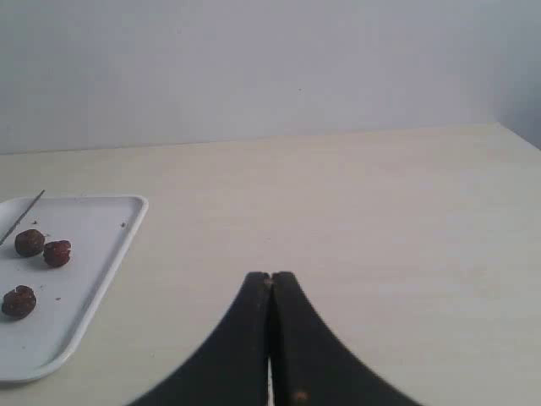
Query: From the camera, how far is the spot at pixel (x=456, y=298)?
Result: 14.5 inches.
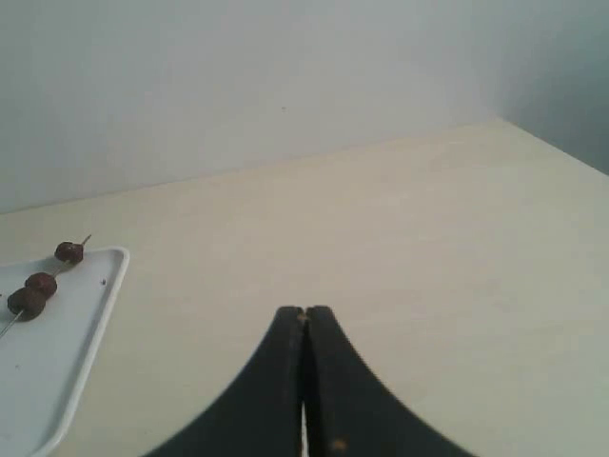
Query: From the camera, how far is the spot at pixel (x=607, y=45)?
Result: 26.7 inches.
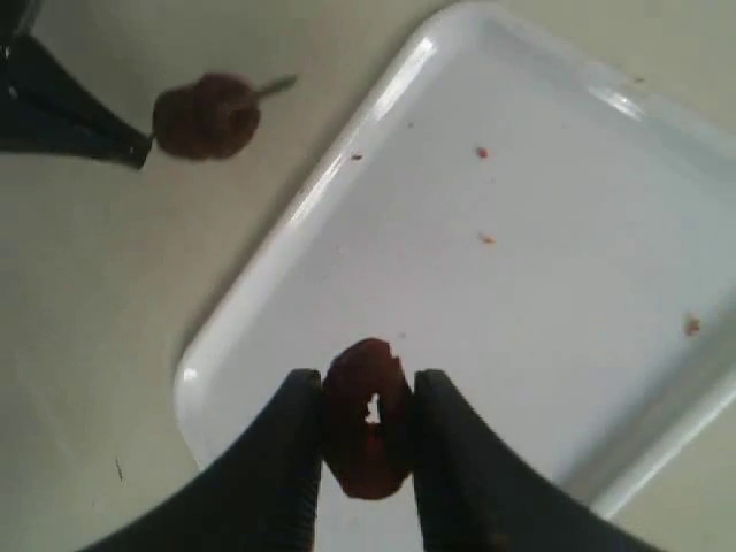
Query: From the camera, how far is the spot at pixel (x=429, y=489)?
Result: 3.9 inches.
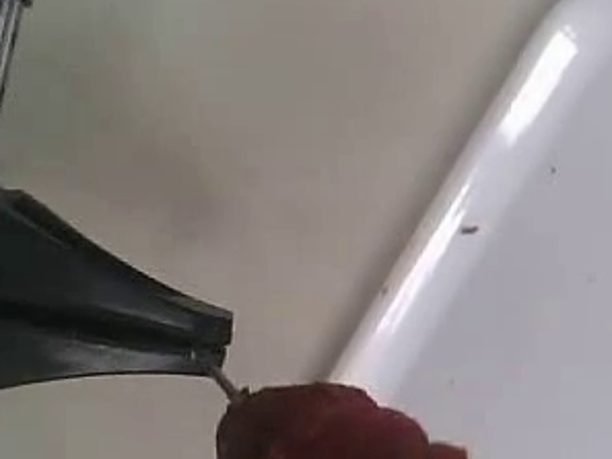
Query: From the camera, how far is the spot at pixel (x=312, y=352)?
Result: 13.0 inches.
